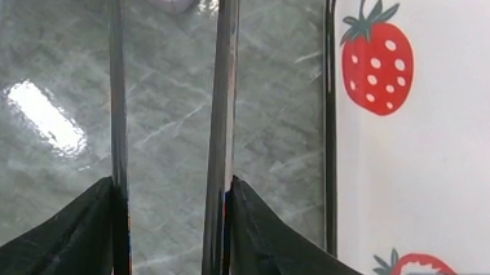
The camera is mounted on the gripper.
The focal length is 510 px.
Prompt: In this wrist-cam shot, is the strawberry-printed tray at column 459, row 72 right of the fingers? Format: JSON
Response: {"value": true}

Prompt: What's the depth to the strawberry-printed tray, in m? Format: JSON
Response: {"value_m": 0.284}

